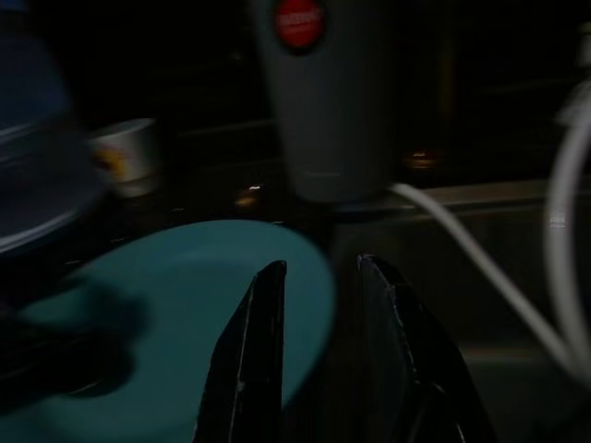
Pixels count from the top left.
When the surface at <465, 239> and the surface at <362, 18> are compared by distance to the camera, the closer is the surface at <362, 18>.
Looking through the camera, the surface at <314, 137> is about 332 mm away.
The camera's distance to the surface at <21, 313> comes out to 258 mm.
